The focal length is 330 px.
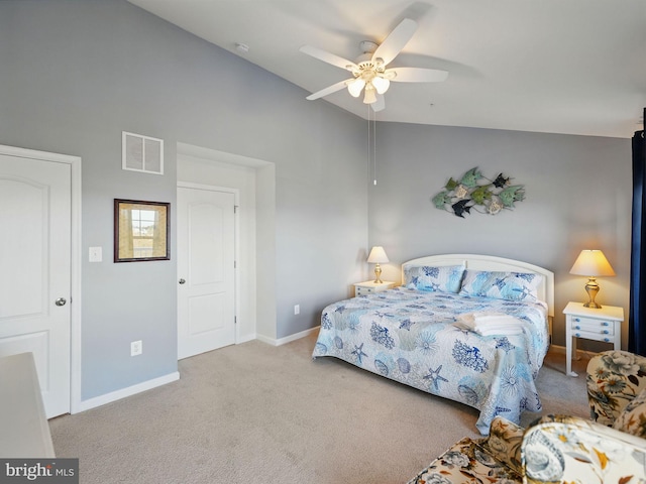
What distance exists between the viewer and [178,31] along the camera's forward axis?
318 cm

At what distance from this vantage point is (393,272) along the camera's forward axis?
209 inches

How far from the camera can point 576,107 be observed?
3.00 meters

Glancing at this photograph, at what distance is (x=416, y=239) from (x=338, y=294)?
4.77 ft

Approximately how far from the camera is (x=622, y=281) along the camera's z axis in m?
3.55

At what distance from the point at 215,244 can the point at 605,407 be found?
3.70 metres

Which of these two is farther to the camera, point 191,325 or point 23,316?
point 191,325

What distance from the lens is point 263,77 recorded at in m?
3.90

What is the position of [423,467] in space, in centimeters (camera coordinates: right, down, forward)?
(60, 135, 199)

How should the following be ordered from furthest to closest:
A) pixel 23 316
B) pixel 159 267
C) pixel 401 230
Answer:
pixel 401 230, pixel 159 267, pixel 23 316

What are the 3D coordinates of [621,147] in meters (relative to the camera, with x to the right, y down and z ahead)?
(3.19, -1.01, 3.55)

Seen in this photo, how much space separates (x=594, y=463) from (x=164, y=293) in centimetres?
316

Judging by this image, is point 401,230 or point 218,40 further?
point 401,230

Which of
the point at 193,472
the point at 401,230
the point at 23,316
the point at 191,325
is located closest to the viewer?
the point at 193,472

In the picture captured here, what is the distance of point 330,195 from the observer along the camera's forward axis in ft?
16.0

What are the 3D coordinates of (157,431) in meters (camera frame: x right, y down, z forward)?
(-1.17, 1.34, 2.36)

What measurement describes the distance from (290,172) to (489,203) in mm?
2657

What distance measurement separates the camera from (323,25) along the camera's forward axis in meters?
2.73

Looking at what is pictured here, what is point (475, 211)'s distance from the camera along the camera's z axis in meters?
4.54

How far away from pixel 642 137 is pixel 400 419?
10.1 feet

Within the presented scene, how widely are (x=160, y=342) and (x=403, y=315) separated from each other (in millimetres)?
2288

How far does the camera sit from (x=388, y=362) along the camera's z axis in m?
3.03

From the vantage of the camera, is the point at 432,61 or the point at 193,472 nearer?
the point at 193,472
